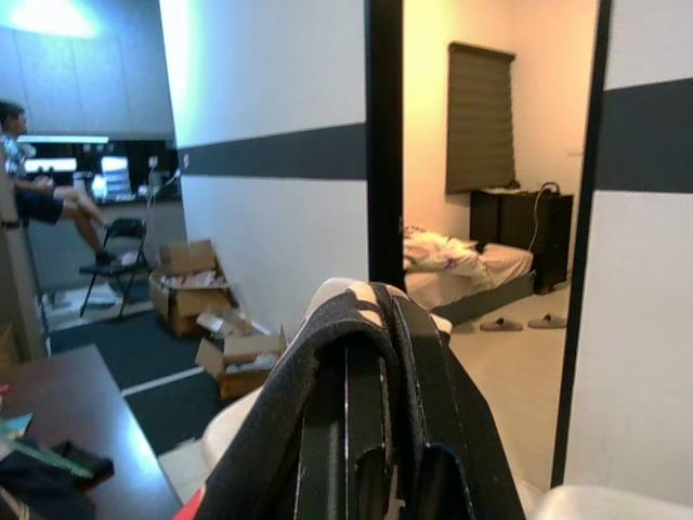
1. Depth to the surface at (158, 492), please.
585 millimeters
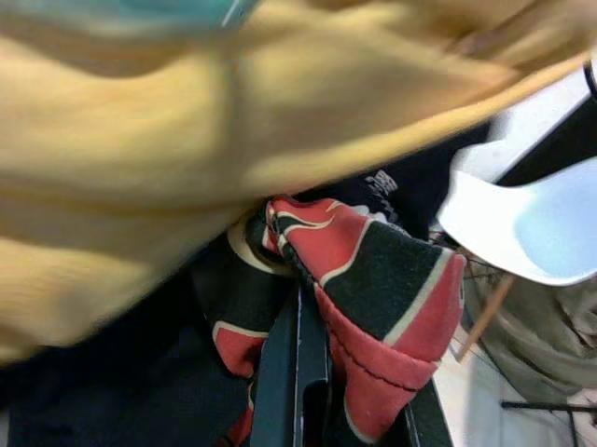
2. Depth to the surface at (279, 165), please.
88 millimeters
